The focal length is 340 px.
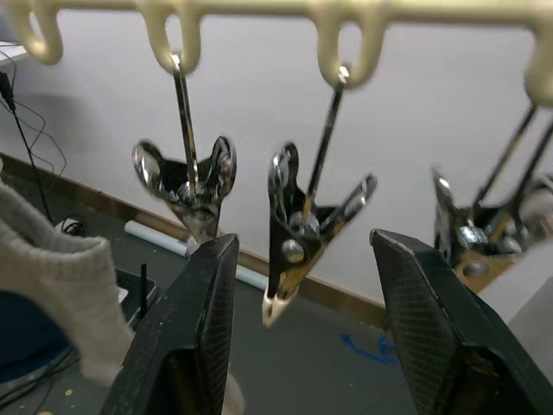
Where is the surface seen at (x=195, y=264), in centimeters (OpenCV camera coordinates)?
(-1.9, 1.3, 7.8)

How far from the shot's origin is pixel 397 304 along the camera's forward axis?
8.7 cm

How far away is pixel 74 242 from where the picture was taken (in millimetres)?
195

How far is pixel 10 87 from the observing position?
32.28 inches

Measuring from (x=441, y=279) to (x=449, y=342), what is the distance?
0.045ft

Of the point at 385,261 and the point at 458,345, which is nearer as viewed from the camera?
the point at 458,345

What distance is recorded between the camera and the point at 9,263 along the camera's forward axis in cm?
18.7

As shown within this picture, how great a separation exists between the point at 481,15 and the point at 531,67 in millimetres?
24

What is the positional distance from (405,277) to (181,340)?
0.053m

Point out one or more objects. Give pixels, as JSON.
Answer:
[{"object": "empty metal clip", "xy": [302, 233]}]

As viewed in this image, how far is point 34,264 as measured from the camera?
0.609 feet

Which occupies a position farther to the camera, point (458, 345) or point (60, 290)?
point (60, 290)

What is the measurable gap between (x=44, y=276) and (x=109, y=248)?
1.44 inches

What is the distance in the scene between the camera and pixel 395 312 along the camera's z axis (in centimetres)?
8.7

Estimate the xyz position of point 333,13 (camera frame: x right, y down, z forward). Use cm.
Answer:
(1.3, -4.5, 7.9)

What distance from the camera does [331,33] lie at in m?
0.083

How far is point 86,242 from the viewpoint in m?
0.195
